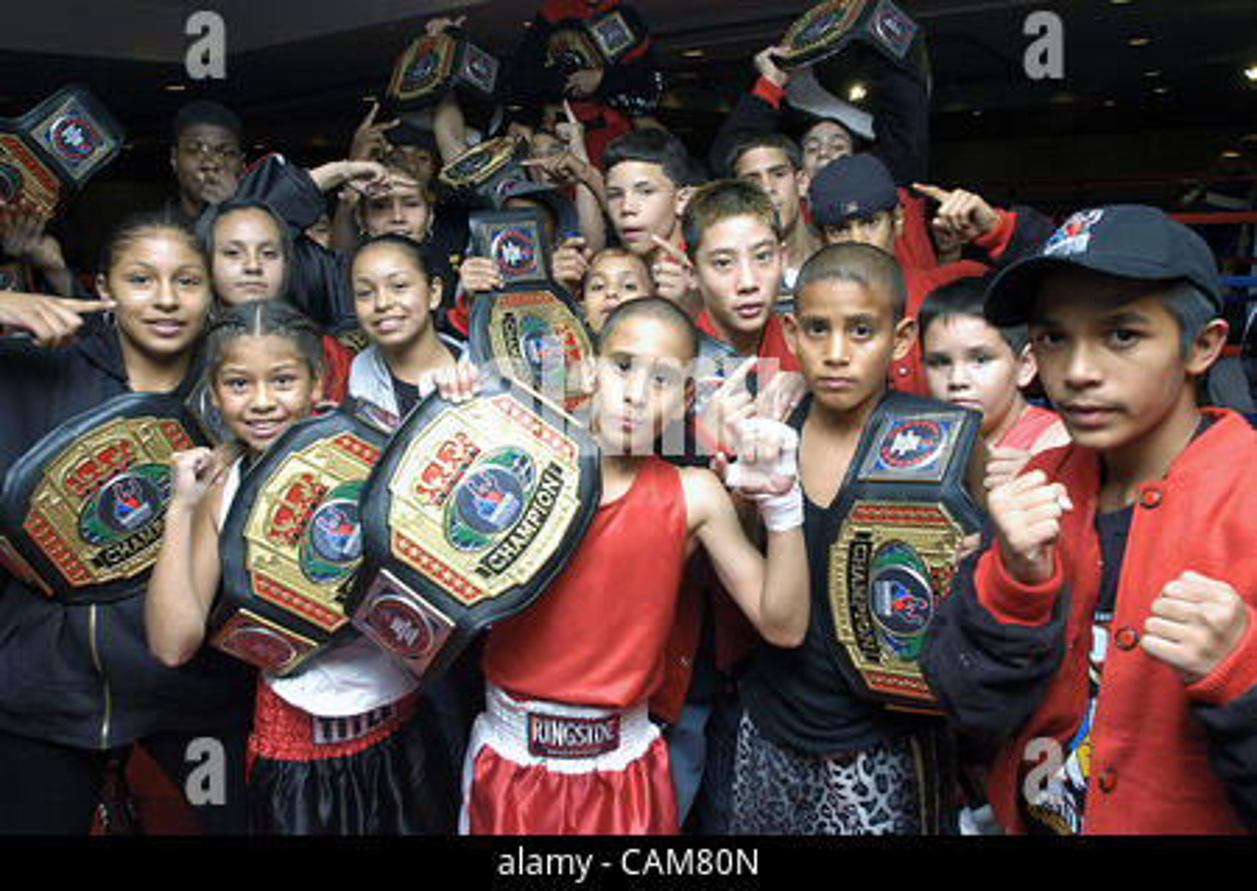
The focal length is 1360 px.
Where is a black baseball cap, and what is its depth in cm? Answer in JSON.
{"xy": [1107, 255], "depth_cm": 135.0}
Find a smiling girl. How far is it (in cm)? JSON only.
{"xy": [336, 677], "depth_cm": 187.8}
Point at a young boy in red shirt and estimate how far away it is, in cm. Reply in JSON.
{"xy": [627, 601], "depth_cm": 177.2}
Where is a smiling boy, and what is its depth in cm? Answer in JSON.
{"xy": [805, 685], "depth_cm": 182.4}
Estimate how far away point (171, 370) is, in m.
2.06
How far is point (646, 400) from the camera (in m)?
1.78
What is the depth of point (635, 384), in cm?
179.0
